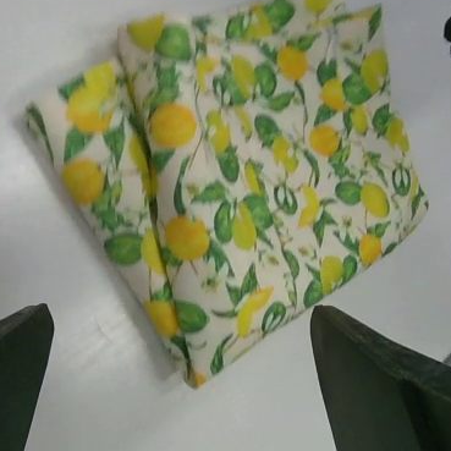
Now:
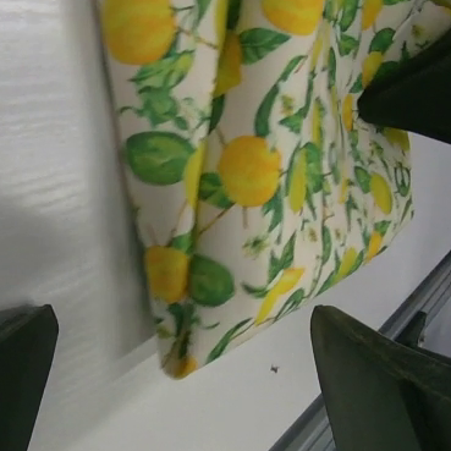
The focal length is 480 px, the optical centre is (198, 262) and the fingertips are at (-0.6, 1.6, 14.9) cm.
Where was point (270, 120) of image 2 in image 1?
[183, 204]
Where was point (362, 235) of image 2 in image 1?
[343, 244]
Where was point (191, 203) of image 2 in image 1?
[156, 269]
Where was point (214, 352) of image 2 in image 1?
[214, 364]
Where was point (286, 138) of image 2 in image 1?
[202, 209]
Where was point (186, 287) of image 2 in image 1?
[177, 323]
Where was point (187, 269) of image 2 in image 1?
[172, 311]
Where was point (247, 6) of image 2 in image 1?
[149, 140]
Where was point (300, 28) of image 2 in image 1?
[179, 141]
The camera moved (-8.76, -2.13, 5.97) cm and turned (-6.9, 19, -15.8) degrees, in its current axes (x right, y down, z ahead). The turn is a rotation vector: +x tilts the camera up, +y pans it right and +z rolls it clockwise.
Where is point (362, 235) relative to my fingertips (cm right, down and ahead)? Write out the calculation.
Match in image 1: (343, 244)
Lens distortion: small
Corrected for the turn = (343, 244) rotated by (6.9, -19, 15.8) degrees = (189, 205)
Shift in x = 189 - 362 = -173 px
Pixels from centre = 189 - 198 = -9 px
Depth = (focal length * move right - pixels from centre * move ahead) / shift = (480 * (-8.76) - (-9) * 5.97) / (-173) = (-4204.8 - (-53.73)) / (-173) = -4151.07 / (-173) = 24.0 cm
Right of the camera = (x - centre x) * depth / focal length = (362 - 198) * 24.0 / 480 = 8.2 cm
Down from the camera = (y - centre y) * depth / focal length = (235 - 262) * 24.0 / 480 = -1.4 cm
Offset = (right, down, depth) - fingertips = (8.2, -1.4, 24.0) - (-0.6, 1.6, 14.9) = (8.8, -3.0, 9.1) cm
Between the fingers? no
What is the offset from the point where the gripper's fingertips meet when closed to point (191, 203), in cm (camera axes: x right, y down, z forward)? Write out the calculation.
Match in image 1: (156, 269)
Lens distortion: small
Corrected for the turn = (156, 269) rotated by (6.9, -19, 15.8) degrees = (-7, 173)
Shift in x = -7 - 191 = -198 px
Pixels from centre = -7 - 198 = -205 px
Depth = (focal length * move right - pixels from centre * move ahead) / shift = (480 * (-8.76) - (-205) * 5.97) / (-198) = (-4204.8 - (-1223.85)) / (-198) = -2980.95 / (-198) = 15.1 cm
Right of the camera = (x - centre x) * depth / focal length = (191 - 198) * 15.1 / 480 = -0.2 cm
Down from the camera = (y - centre y) * depth / focal length = (203 - 262) * 15.1 / 480 = -1.9 cm
Offset = (right, down, depth) - fingertips = (-0.2, -1.9, 15.1) - (-0.6, 1.6, 14.9) = (0.4, -3.5, 0.2) cm
Between the fingers? no
